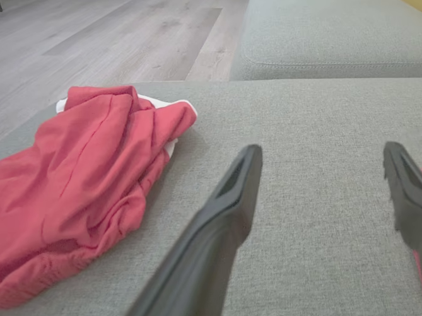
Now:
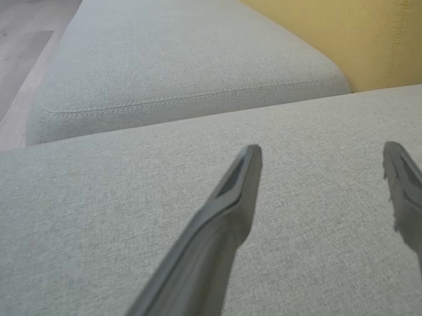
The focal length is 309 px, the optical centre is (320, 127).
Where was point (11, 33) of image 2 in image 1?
[192, 8]
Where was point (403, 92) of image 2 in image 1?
out of view
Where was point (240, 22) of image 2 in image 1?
[388, 7]
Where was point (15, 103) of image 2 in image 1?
[197, 61]
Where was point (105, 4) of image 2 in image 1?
out of view
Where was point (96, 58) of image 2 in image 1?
[282, 27]
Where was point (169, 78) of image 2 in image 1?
[336, 47]
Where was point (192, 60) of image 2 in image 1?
[353, 36]
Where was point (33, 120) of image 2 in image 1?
[241, 67]
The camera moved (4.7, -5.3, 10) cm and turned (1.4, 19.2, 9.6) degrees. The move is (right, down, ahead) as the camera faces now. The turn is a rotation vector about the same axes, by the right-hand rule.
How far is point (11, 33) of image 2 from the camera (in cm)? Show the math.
Same point in image 1: (192, 8)
Lens distortion: too large to triangulate
Depth by eye ~ 170.8 cm
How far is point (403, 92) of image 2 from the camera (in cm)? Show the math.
Same point in image 1: out of view, so can't triangulate
Depth by eye ~ 48.7 cm
